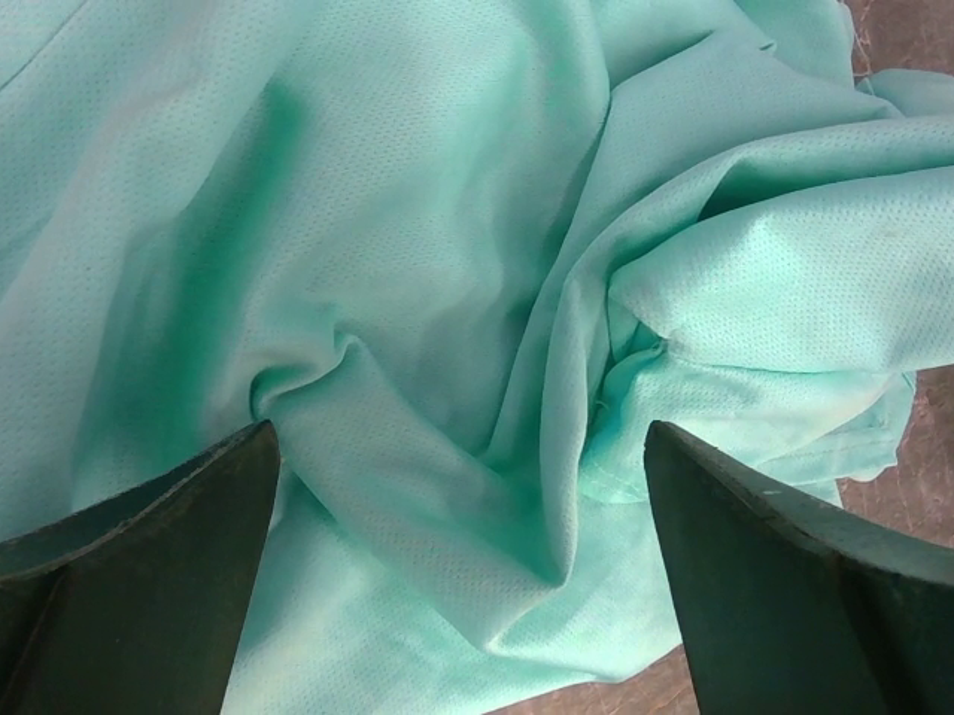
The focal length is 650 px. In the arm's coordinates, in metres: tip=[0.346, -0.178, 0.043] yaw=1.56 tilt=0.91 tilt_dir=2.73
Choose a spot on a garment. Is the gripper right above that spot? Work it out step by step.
Garment: at (461, 234)
Spot straight below the gripper: (453, 436)
Gap right in the picture ~ 0.005 m
Gap up in the picture ~ 0.049 m
Picture right, in the arm's axes = (cos(yaw), sin(yaw)) = (cos(1.56), sin(1.56)) = (0.011, 1.000)
Picture up, in the arm's axes = (-sin(yaw), cos(yaw)) = (-1.000, 0.011)
Move = gap right * picture right + gap up * picture up = 0.005 * (0.011, 1.000) + 0.049 * (-1.000, 0.011) = (-0.049, 0.006) m
Target = tip + move = (0.346, -0.178) + (-0.049, 0.006) = (0.297, -0.172) m
Length of the move = sqrt((-0.049)**2 + 0.006**2) = 0.049 m
Lined up (within 0.02 m)? 0.049 >= 0.02, so no
